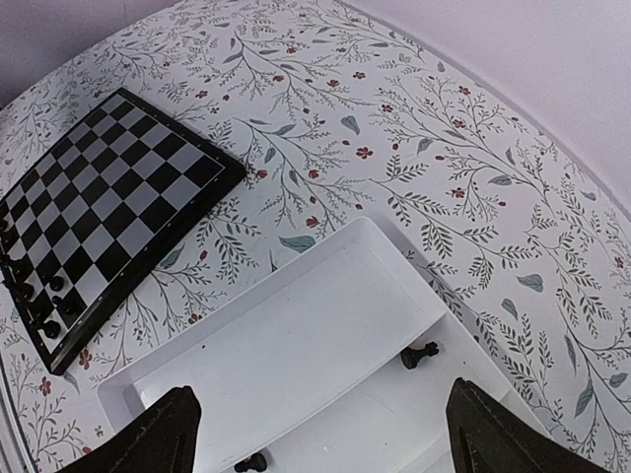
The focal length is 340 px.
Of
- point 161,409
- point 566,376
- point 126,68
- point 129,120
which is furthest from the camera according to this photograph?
point 126,68

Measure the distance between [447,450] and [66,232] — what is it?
0.416 meters

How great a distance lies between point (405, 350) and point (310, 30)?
492 mm

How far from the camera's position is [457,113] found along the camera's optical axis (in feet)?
1.240

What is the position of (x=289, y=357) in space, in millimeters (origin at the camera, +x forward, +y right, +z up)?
(252, -22, -97)

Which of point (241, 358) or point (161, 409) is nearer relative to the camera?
point (161, 409)

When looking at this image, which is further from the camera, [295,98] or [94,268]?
[295,98]

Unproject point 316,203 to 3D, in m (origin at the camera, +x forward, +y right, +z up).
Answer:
(0.319, 0.000, 0.029)

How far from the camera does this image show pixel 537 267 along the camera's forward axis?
0.280 meters

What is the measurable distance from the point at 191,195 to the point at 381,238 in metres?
0.182

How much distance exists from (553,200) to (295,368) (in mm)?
327

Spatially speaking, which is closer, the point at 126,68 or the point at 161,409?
the point at 161,409

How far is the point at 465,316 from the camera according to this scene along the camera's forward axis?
0.263 metres

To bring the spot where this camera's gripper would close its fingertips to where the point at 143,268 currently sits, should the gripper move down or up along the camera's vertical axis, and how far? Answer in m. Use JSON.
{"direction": "up", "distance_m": 0.021}

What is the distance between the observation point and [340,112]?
0.378 meters

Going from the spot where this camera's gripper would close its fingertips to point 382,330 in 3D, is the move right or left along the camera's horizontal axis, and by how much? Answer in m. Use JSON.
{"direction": "right", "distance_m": 0.051}

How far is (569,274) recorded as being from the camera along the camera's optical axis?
0.274 m

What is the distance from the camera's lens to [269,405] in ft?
0.766

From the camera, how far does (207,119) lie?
0.382m

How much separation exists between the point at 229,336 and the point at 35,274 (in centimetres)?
23.2

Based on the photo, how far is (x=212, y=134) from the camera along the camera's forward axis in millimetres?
369

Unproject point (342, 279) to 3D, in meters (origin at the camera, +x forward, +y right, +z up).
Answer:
(0.281, 0.022, -0.038)

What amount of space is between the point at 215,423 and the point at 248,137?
291 millimetres

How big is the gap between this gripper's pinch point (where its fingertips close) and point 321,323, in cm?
17.2

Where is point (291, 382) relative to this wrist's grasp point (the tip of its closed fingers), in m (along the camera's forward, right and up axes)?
(0.149, -0.021, -0.063)

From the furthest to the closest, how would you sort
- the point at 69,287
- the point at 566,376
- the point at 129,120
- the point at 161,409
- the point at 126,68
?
the point at 126,68 > the point at 129,120 > the point at 69,287 > the point at 566,376 > the point at 161,409

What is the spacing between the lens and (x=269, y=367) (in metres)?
0.248
